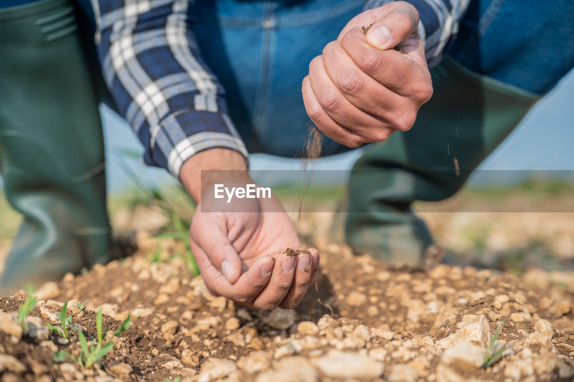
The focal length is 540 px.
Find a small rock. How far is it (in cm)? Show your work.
Pixel: (349, 365)
Endpoints: (315, 362), (383, 369)
Span in the image = √((383 − 315)² + (369 − 362)²) = 68 px
True span ≈ 5.3 cm
Depth = focal length × true span / span in the image = 540 × 5.3 / 68 = 42.1 cm
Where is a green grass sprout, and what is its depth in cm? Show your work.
Pixel: (89, 347)
Endpoints: (55, 361), (131, 316)
Span in the image = √((131 − 55)² + (361 − 316)²) = 88 px
True span ≈ 7.3 cm
Depth = focal length × true span / span in the image = 540 × 7.3 / 88 = 44.8 cm
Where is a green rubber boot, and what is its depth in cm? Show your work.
Pixel: (427, 162)
Endpoints: (353, 250), (496, 81)
Span in the image = √((496 − 353)² + (250 − 81)²) = 221 px
True span ≈ 35.4 cm
Depth = focal length × true span / span in the image = 540 × 35.4 / 221 = 86.5 cm
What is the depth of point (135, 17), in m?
0.689
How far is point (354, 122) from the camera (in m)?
0.511
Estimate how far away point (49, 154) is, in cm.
79.2
